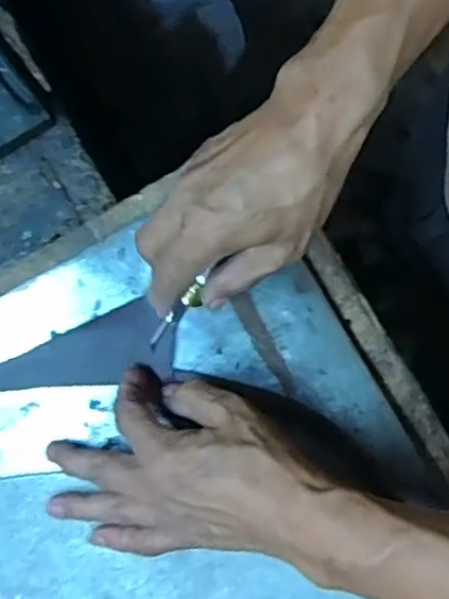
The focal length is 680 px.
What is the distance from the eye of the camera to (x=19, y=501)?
0.443m

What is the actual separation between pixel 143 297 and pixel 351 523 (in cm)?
19.2

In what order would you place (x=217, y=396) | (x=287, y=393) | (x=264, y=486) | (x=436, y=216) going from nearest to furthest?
1. (x=264, y=486)
2. (x=217, y=396)
3. (x=287, y=393)
4. (x=436, y=216)

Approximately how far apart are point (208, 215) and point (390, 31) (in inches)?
4.95

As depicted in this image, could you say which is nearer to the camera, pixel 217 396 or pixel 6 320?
pixel 217 396

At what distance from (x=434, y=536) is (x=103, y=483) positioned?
0.193 meters

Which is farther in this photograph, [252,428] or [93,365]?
[93,365]

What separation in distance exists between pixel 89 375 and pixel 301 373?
0.134m

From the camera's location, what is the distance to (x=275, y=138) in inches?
12.89

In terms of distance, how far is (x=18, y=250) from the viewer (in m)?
0.492

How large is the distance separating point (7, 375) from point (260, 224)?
212 millimetres

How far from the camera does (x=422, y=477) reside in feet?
1.352

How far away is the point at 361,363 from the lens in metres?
0.426

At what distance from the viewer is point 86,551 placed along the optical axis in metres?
0.434

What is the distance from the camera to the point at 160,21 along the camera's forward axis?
1.096 m

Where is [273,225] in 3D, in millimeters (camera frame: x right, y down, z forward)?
(24, -37, 336)

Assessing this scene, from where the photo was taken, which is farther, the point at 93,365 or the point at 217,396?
the point at 93,365

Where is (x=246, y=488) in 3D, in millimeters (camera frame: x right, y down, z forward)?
(12, 94, 355)

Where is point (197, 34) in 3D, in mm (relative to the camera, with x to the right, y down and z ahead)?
(-46, -457, 1143)

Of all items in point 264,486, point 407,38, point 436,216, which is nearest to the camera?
point 407,38

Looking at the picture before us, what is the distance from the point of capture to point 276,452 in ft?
1.179

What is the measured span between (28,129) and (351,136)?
10.54 inches

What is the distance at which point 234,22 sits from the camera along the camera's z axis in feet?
3.797
